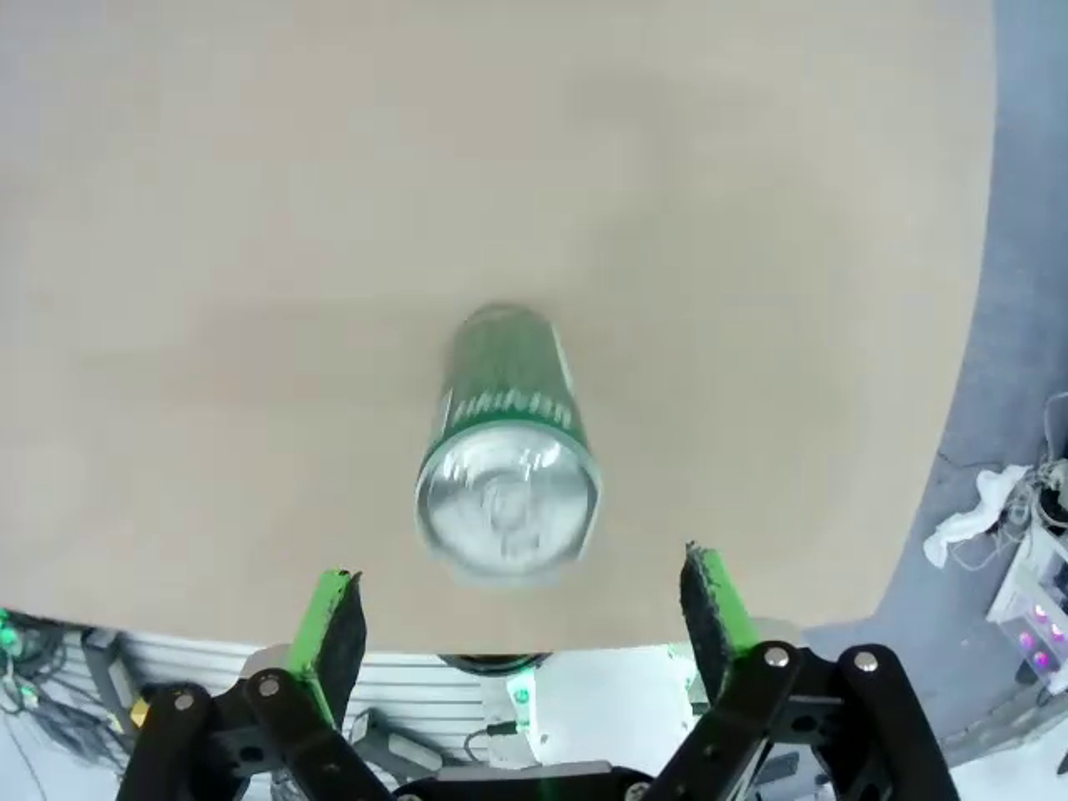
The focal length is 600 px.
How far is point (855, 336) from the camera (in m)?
0.285
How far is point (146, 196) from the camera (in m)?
0.238
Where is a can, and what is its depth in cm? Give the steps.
Position in the image: (501, 449)
Edges: (438, 425), (594, 464)
Apparent size = √((594 − 438)² + (464 − 425)²) = 161 px
Actual size ≈ 4.4 cm
Distance from the camera = focal length × actual size ÷ apparent size = 600 × 4.4 ÷ 161 = 16.4 cm
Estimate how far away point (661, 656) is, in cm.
51.3
